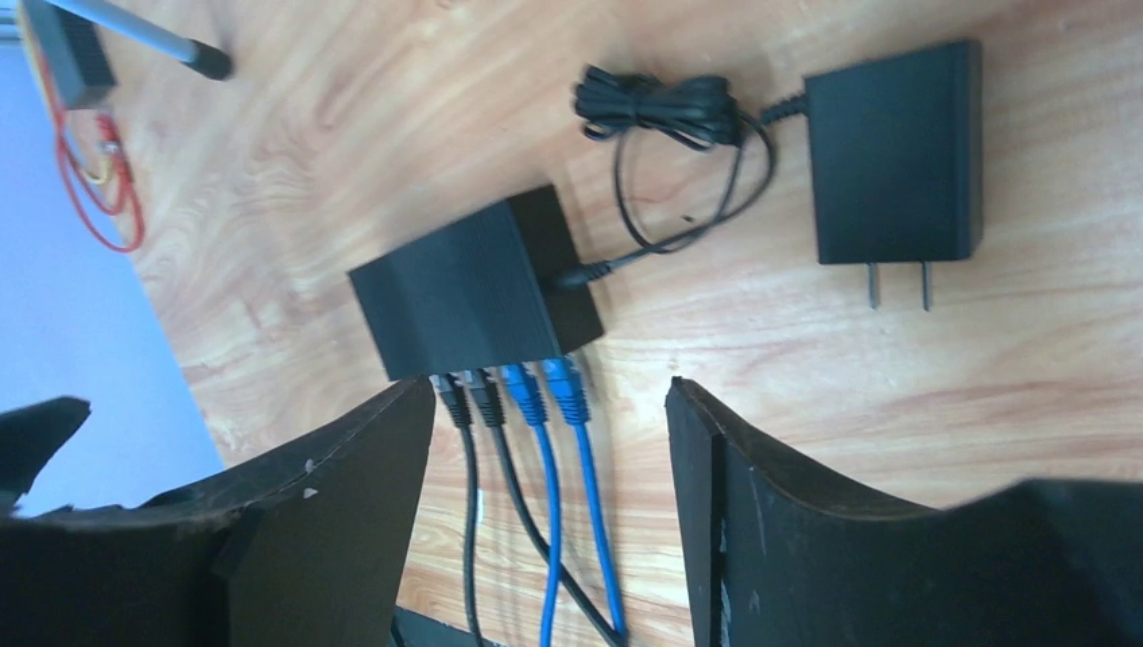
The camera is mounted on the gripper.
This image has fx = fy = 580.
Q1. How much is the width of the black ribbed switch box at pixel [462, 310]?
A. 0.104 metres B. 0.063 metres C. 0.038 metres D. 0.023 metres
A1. B. 0.063 metres

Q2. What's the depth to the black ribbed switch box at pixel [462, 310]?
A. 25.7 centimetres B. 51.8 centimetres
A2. A. 25.7 centimetres

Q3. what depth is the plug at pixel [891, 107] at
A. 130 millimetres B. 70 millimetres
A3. A. 130 millimetres

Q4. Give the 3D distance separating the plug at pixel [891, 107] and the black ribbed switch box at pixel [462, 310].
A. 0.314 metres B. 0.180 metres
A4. B. 0.180 metres

